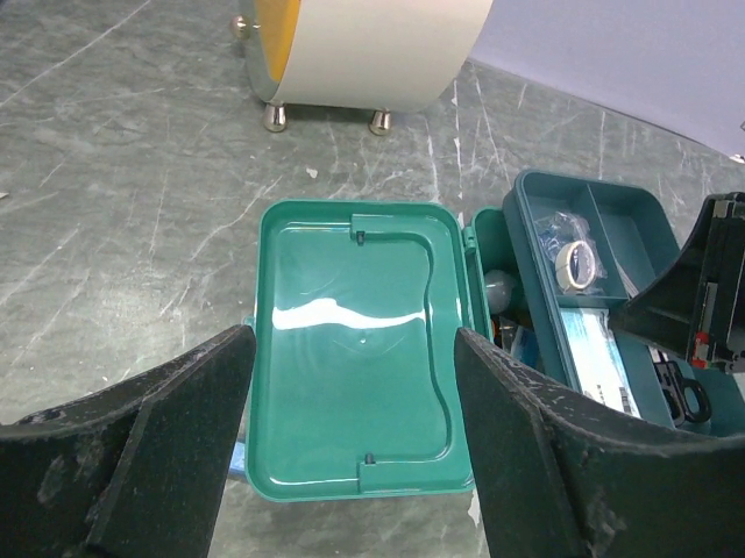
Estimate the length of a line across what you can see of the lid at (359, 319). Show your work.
True span ~ 21.6 cm
Opposite edges: (359, 202), (359, 496)
Span in the image = 496 - 202 = 294 px
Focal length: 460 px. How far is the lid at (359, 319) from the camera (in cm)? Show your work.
Distance = focal length * true span / span in the image = 460 * 21.6 / 294 = 33.8 cm
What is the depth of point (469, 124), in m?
0.605
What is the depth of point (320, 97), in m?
0.437
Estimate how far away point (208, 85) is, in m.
0.487
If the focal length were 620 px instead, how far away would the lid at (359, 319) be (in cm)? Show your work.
Distance = focal length * true span / span in the image = 620 * 21.6 / 294 = 45.6 cm
